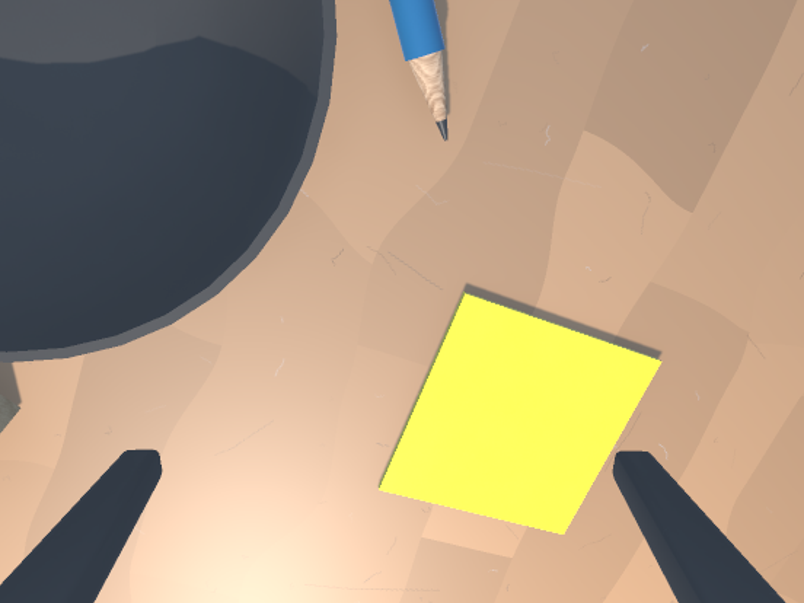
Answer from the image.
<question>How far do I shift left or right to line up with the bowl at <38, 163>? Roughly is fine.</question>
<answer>left by 11 centimeters</answer>
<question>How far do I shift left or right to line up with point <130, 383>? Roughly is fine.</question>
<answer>left by 9 centimeters</answer>
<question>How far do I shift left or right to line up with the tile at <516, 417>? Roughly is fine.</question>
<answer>right by 5 centimeters</answer>
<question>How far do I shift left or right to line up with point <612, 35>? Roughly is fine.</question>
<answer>right by 7 centimeters</answer>
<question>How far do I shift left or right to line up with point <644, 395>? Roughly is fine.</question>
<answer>right by 11 centimeters</answer>
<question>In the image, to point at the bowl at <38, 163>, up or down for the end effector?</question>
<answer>up</answer>
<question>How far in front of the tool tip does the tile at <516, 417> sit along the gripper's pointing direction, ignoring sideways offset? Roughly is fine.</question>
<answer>13 centimeters</answer>
